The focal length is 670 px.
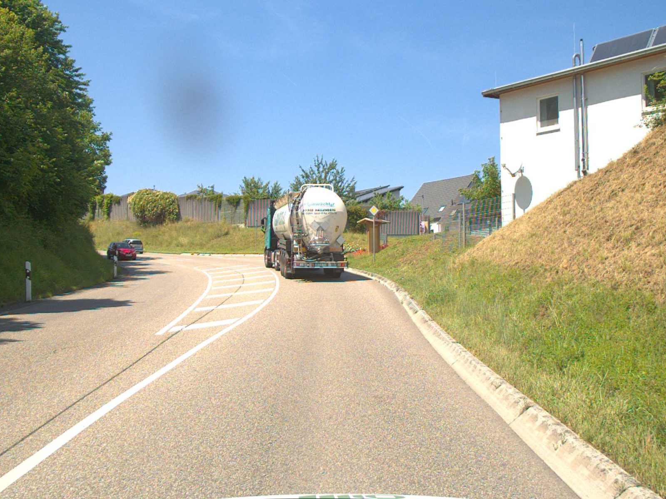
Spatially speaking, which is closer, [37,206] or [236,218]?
[37,206]

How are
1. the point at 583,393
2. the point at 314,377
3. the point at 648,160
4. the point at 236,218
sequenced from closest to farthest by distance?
the point at 583,393
the point at 314,377
the point at 648,160
the point at 236,218

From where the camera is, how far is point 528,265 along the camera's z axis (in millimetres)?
13114

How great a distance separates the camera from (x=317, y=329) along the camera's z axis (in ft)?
42.3

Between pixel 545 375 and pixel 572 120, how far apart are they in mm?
18945

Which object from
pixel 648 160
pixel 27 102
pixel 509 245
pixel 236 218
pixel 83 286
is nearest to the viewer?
pixel 648 160

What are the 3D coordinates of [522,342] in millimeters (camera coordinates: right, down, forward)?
(2565, 1204, 9165)

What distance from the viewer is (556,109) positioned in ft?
79.7

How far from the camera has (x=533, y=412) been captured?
6015 mm

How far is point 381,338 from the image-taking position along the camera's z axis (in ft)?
38.5

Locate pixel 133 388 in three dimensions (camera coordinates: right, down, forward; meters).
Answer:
(-2.20, 1.47, 7.38)

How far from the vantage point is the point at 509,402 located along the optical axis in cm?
656

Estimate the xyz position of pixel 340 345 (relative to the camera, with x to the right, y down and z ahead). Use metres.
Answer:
(0.12, 1.48, 10.88)

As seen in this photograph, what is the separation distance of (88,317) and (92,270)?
16.9 metres

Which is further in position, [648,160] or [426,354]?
[648,160]

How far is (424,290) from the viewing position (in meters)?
17.5

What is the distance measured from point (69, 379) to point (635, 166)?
10.6m

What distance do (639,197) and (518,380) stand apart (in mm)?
5651

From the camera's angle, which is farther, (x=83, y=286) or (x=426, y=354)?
(x=83, y=286)

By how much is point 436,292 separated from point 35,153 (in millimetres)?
18242

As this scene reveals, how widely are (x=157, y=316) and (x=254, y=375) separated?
7522 mm

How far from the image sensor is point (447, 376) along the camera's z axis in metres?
8.43

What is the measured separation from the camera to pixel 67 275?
25.8 meters
